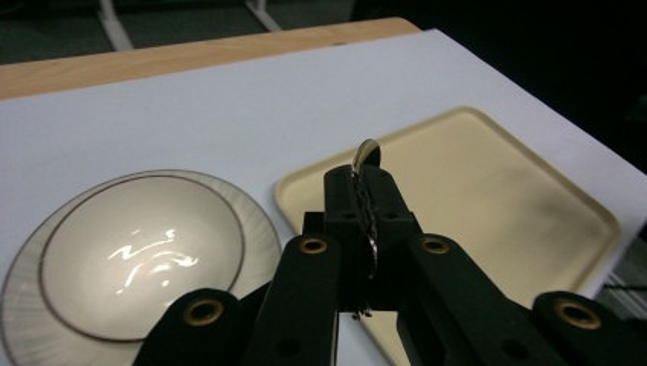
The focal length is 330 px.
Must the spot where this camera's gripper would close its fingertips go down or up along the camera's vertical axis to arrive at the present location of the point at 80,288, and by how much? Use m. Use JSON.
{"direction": "down", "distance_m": 0.055}

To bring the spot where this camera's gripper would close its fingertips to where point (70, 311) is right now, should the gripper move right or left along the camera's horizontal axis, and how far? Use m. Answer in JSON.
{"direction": "left", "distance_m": 0.148}

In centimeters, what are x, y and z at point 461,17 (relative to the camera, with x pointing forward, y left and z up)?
(108.9, -45.7, 55.0)

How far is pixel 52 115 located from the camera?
0.342 metres

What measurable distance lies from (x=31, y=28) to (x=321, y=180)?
170.8cm

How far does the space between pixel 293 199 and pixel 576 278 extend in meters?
0.320

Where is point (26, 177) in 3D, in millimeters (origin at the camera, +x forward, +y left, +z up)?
(292, 264, 5)

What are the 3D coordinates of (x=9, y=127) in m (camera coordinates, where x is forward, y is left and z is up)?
(0.321, 0.306, 0.055)

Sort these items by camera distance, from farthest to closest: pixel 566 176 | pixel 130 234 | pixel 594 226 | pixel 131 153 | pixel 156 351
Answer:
pixel 566 176 → pixel 594 226 → pixel 131 153 → pixel 130 234 → pixel 156 351

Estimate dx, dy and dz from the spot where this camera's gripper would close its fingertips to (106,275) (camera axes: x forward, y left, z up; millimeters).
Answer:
(103, 153, -53)

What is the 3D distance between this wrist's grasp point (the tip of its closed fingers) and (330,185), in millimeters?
13

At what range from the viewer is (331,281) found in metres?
0.063

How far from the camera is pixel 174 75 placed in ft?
1.401

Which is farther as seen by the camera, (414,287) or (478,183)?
(478,183)

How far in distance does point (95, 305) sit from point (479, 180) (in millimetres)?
419

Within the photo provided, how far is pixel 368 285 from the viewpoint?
0.082 m

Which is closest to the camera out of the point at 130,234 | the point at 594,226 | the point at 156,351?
the point at 156,351

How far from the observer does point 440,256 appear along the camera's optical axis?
70mm

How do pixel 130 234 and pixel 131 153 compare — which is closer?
pixel 130 234

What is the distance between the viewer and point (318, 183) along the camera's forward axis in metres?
0.362

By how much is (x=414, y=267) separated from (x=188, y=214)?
21.9 centimetres

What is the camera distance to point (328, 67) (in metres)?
0.524

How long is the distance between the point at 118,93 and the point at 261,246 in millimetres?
265

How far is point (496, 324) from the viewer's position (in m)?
0.052

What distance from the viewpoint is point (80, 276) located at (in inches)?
7.84

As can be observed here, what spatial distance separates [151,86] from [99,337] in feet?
1.046

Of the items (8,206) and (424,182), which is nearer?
(8,206)
